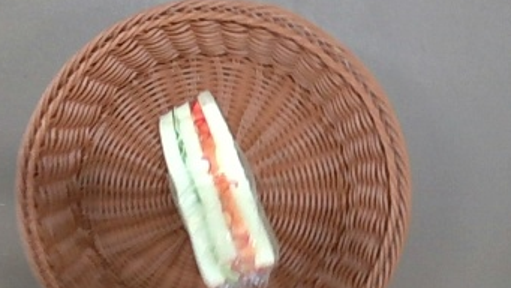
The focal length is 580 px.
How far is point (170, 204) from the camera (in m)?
0.474
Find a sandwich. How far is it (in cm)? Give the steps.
Position in the image: (218, 197)
Edge pixels: (179, 208), (252, 181)
Span in pixels = sqrt((252 - 179)^2 + (208 - 181)^2) = 78 px
Real span ≈ 5.2 cm
Distance from the camera = focal length * real span / span in pixels = 580 * 5.2 / 78 = 38.7 cm
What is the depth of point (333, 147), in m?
0.467
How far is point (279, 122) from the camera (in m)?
0.462
